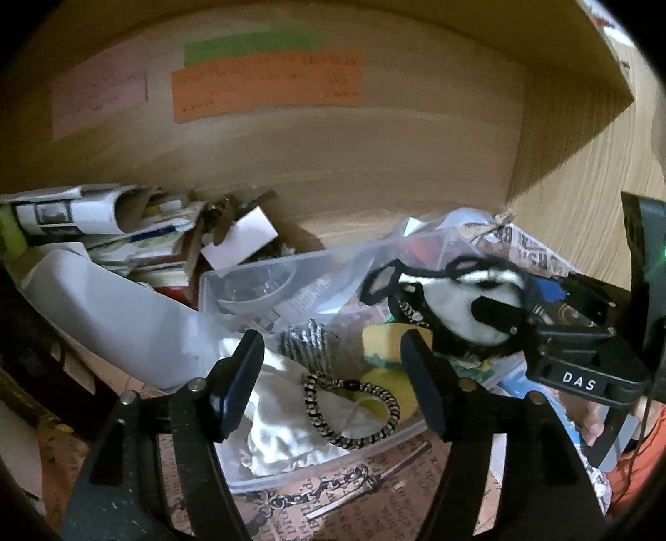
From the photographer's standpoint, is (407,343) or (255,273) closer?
(407,343)

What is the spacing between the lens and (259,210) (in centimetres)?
22.8

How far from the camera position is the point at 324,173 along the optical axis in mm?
293

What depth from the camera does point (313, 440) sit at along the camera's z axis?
0.390 feet

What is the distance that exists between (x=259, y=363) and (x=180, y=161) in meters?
0.242

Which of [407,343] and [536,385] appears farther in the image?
[536,385]

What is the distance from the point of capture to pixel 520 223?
383 mm

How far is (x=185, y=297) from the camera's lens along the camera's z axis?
20.3 centimetres

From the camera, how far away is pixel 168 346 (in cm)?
18.0

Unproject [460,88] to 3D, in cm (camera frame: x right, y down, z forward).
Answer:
(17.7, -25.2, 25.7)

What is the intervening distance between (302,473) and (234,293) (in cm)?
17.3

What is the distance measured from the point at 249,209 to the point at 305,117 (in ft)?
0.395

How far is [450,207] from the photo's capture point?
38.2 cm

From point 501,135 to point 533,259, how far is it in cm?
22.8

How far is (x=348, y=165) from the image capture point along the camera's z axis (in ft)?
0.968

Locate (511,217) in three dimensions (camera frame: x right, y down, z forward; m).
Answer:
(0.342, -0.099, 0.395)

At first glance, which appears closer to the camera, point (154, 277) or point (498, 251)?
point (154, 277)

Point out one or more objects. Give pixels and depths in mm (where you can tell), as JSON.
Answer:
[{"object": "black-and-white face mask", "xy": [450, 300]}, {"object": "white cloth", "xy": [283, 420], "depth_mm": 117}, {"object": "black-and-white braided band", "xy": [354, 409]}, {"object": "clear plastic bin", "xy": [291, 478]}, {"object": "plastic bag", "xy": [421, 237], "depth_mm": 252}]
